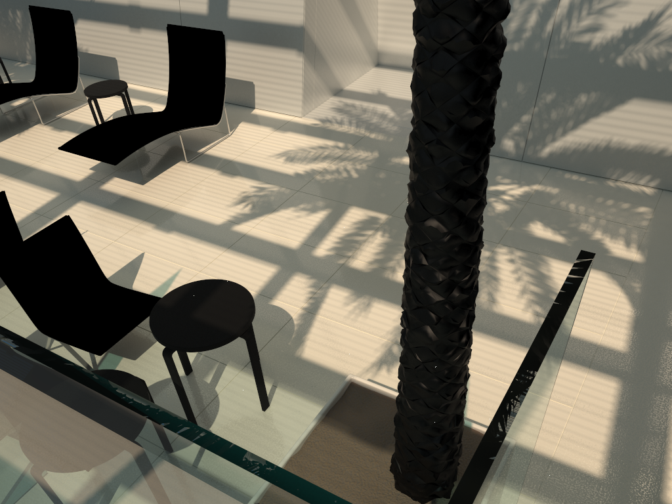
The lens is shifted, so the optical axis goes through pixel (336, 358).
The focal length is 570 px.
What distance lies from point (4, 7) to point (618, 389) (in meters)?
11.2

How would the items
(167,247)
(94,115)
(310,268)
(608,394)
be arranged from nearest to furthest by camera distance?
(608,394) → (310,268) → (167,247) → (94,115)

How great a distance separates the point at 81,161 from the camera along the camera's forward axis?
23.3 feet

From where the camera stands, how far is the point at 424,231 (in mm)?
1808

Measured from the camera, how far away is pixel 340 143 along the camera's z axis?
7.01 metres

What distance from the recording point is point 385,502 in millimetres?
2835

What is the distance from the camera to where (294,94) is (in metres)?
7.50

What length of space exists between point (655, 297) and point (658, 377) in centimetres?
93

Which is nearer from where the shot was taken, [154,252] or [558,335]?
[558,335]

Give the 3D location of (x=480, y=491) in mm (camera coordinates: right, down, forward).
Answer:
(140, 130, 556)

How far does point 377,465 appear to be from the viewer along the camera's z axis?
298cm

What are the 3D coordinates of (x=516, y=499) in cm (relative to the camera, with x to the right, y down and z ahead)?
(37, 29, 118)

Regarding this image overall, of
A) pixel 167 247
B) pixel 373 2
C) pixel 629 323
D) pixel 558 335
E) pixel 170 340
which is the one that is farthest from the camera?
pixel 373 2

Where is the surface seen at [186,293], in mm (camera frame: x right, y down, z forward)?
(-1003, -440, 3845)

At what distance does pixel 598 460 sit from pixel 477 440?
44.2 inches

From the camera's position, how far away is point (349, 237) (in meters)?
5.56

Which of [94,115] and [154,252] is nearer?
[154,252]

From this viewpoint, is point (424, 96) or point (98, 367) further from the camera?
point (98, 367)

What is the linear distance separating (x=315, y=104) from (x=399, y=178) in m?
2.29

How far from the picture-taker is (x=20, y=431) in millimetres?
1027

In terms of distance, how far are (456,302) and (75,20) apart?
9657 millimetres

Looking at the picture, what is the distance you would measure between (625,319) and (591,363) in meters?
0.60

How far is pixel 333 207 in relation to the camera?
5974mm
